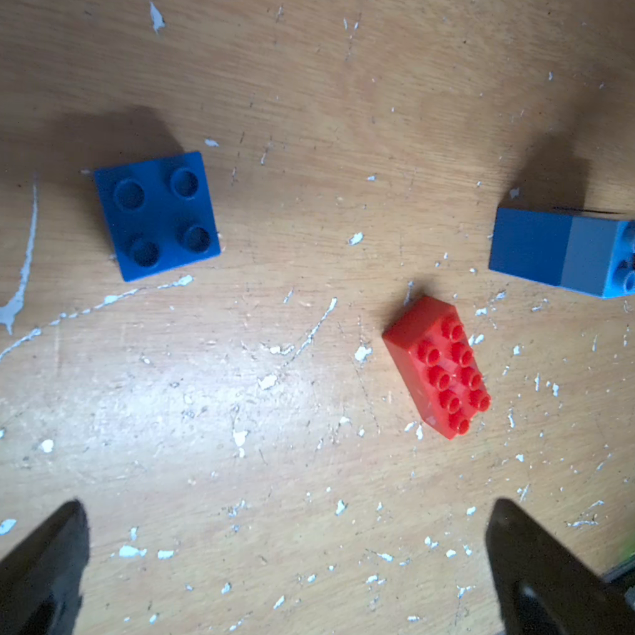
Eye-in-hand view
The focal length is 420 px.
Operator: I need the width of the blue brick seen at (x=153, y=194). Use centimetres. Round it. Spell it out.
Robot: Three centimetres
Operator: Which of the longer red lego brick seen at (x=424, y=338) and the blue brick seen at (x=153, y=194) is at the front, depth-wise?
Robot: The blue brick
